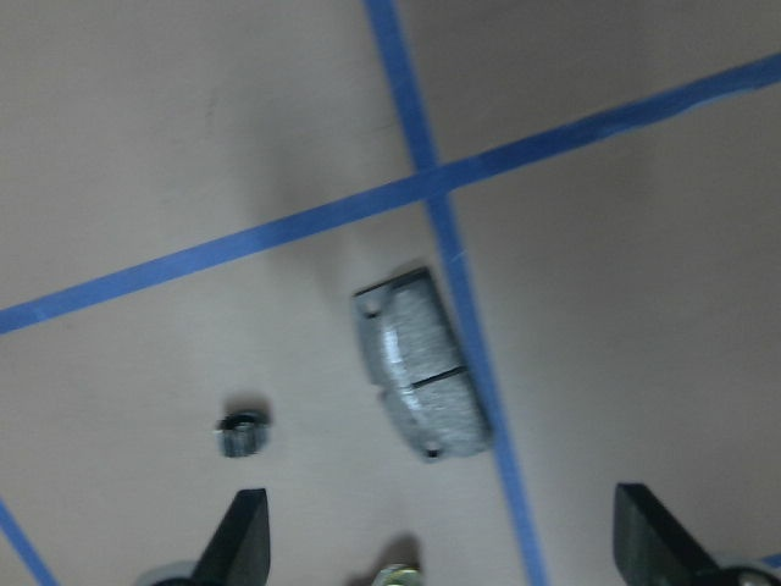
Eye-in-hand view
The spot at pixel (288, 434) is 0.0 in above the work surface.
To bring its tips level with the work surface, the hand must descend 3.6 in.
